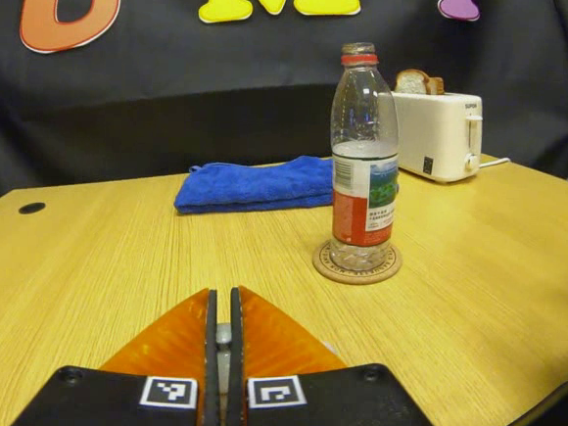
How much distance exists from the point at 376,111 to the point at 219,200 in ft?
0.928

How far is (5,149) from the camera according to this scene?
19.86 inches

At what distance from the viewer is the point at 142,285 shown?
27.2cm

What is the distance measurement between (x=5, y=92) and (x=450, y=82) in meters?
1.034

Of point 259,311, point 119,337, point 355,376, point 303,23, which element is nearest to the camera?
point 355,376

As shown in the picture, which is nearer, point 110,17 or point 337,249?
point 337,249

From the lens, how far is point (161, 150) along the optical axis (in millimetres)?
579

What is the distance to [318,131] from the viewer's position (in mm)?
621

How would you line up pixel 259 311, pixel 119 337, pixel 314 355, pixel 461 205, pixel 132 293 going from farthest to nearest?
pixel 461 205
pixel 132 293
pixel 119 337
pixel 259 311
pixel 314 355

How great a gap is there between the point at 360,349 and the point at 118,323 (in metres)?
0.185

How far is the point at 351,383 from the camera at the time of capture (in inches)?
3.13

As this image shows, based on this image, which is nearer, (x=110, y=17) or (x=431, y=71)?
(x=110, y=17)

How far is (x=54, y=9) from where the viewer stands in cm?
39.8

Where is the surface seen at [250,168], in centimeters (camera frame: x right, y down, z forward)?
(-5.7, -8.6, 53.1)

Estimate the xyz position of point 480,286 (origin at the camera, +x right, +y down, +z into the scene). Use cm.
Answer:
(18.2, 8.3, 24.1)

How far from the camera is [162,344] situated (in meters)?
0.103

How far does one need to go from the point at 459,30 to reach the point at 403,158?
424 millimetres

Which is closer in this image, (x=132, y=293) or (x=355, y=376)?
(x=355, y=376)

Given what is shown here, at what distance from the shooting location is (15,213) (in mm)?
406

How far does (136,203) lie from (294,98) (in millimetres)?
370

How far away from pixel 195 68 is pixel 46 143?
381mm

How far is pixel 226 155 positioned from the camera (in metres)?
0.610

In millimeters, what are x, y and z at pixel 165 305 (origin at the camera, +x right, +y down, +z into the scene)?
(-98, 94, 247)
